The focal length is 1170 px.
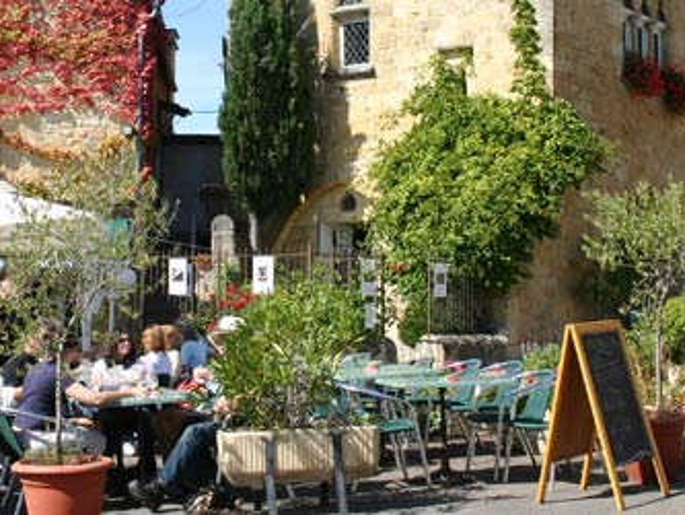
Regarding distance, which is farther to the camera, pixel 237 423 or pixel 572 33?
pixel 572 33

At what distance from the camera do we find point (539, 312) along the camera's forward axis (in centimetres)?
1739

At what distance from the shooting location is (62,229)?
755 cm

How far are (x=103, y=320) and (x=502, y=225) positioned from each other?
18.9 feet

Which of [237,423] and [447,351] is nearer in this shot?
[237,423]

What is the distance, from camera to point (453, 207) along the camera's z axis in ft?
54.1

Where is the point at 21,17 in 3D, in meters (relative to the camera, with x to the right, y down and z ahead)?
(-4.95, -3.71, 17.63)

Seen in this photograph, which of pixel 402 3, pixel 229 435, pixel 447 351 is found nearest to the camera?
pixel 229 435

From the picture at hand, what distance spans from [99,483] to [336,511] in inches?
71.0

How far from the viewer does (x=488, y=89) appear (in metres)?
17.7

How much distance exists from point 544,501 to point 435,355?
704 cm

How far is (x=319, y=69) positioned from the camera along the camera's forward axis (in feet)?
60.8

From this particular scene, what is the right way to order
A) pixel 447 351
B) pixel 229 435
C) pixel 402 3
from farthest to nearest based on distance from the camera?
pixel 402 3, pixel 447 351, pixel 229 435

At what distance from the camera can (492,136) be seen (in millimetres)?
17045

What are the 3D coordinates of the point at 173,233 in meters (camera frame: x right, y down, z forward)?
(-2.81, -0.40, 19.30)

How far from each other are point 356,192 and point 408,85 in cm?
182

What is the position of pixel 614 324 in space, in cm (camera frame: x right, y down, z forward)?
(193, 48, 859)

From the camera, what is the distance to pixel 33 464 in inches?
271

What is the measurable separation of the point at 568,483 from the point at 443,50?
33.1 feet

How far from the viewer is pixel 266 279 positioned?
13.6m

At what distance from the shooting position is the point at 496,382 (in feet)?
29.0

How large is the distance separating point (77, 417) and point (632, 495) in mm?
4027

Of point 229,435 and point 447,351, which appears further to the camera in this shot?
point 447,351
